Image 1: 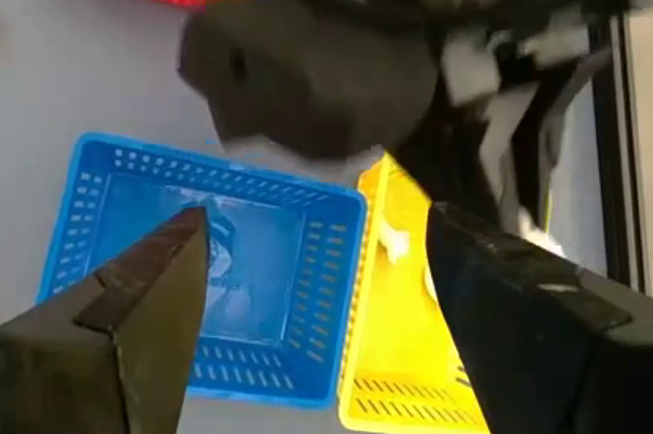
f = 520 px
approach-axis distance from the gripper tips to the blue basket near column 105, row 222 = 6.4 in
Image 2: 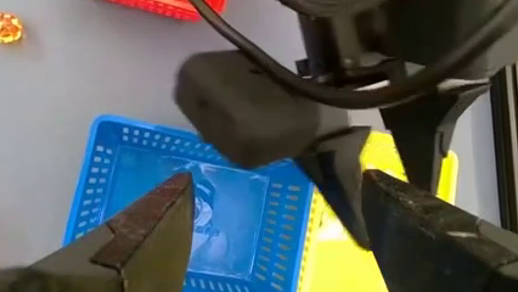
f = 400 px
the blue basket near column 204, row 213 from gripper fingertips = 8.2 in
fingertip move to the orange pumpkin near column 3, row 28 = left by 6.9 in, then up by 0.9 in, then forward by 7.3 in
